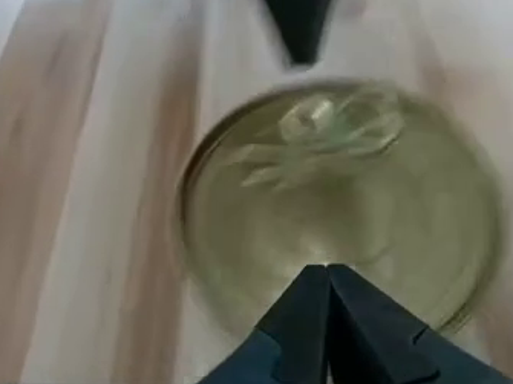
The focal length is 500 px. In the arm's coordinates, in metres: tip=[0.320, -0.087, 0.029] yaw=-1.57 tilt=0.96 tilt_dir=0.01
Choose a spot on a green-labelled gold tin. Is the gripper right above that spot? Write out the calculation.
Green-labelled gold tin: pixel (337, 175)
Going straight down, the gripper lands at: (323, 350)
Offset right in the image ≈ 0.005 m
Offset up in the image ≈ 0.040 m
Image right, in the arm's axes = (cos(yaw), sin(yaw)) = (cos(-1.57), sin(-1.57)) = (0.001, -1.000)
Image up, in the arm's axes = (-sin(yaw), cos(yaw)) = (1.000, 0.001)
Move = offset right * image right + offset up * image up = 0.005 * (0.001, -1.000) + 0.040 * (1.000, 0.001) = (0.040, -0.005) m
New position = tip + move = (0.320, -0.087) + (0.040, -0.005) = (0.360, -0.092) m
Length of the move = sqrt(0.040^2 + (-0.005)^2) = 0.040 m
Lined up (within 0.02 m)? 0.040 >= 0.02, so no
